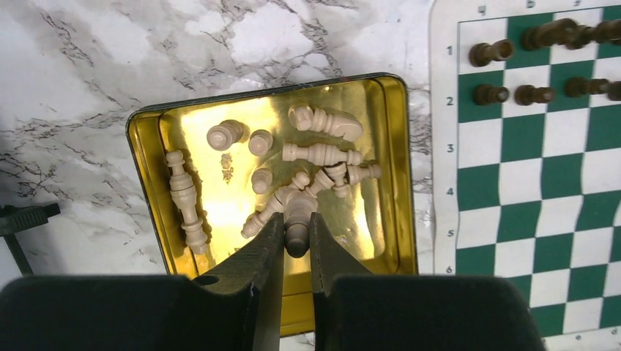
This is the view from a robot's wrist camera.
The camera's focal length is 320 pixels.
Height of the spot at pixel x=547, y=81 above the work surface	0.0cm
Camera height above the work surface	24.5cm
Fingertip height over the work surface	10.5cm
